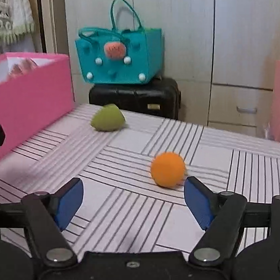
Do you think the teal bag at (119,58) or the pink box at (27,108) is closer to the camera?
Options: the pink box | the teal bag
the pink box
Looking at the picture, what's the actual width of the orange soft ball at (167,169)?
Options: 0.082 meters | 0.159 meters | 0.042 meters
0.042 meters
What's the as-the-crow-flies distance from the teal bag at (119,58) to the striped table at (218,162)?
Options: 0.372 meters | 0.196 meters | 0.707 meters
0.707 meters
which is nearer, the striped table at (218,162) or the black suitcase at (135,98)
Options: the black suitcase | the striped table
the striped table
